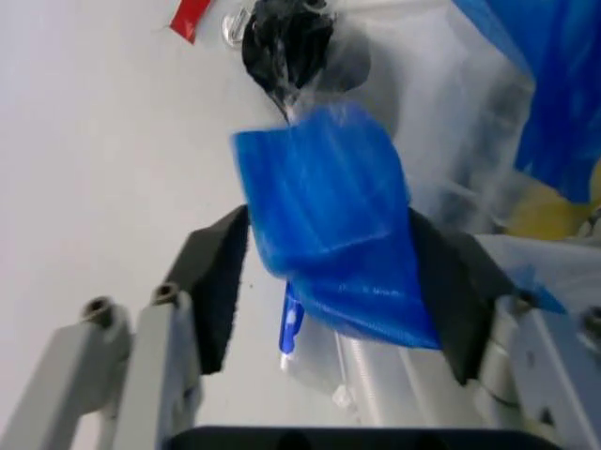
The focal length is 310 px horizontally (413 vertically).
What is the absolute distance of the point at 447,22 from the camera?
0.187 meters

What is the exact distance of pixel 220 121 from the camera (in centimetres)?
24.5

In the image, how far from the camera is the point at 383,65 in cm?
19.8

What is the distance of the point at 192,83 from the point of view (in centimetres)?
24.9

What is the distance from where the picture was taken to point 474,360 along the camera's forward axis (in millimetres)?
88

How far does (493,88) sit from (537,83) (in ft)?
0.068

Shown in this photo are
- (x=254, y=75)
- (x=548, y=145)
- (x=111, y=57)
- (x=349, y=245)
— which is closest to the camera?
(x=349, y=245)

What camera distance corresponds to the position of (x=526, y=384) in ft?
0.237

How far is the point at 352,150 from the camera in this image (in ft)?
0.418

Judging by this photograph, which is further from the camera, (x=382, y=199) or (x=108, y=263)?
(x=108, y=263)

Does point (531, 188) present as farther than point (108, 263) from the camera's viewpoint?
No

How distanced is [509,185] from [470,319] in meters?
0.112

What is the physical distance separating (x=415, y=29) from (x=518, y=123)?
0.075 metres

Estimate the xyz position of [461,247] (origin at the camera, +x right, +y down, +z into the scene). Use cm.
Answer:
(5.3, 0.5, 9.8)

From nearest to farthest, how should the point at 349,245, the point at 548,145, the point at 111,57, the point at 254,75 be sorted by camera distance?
the point at 349,245 → the point at 548,145 → the point at 254,75 → the point at 111,57

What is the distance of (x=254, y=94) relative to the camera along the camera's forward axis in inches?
9.36

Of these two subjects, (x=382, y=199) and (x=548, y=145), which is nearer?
(x=382, y=199)

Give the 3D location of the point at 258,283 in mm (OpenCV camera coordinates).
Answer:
(-30, 33, 241)

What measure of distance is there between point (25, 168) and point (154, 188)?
0.142m

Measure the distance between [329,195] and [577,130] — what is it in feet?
0.460

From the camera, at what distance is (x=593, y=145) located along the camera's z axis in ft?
0.505

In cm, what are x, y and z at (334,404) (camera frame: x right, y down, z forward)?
(2.8, 9.9, 22.7)

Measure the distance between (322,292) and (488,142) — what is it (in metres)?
0.130
